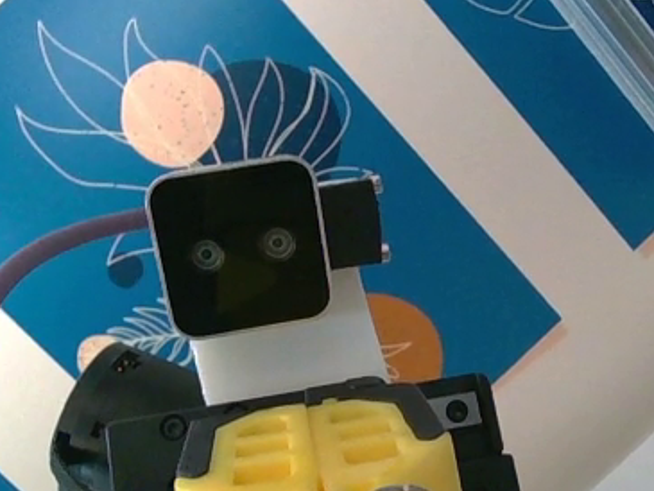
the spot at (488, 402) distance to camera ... 189 mm.
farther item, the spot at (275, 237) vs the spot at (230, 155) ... The spot at (230, 155).
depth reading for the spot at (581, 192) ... 750 mm.
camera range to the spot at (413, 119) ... 732 mm.
